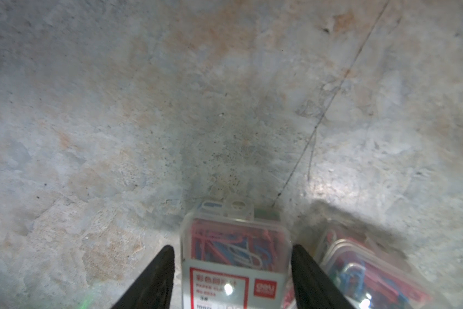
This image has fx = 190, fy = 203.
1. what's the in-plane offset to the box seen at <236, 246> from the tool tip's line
0.2 cm right / 0.6 cm up
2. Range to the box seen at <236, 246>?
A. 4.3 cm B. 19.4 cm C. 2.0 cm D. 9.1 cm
D
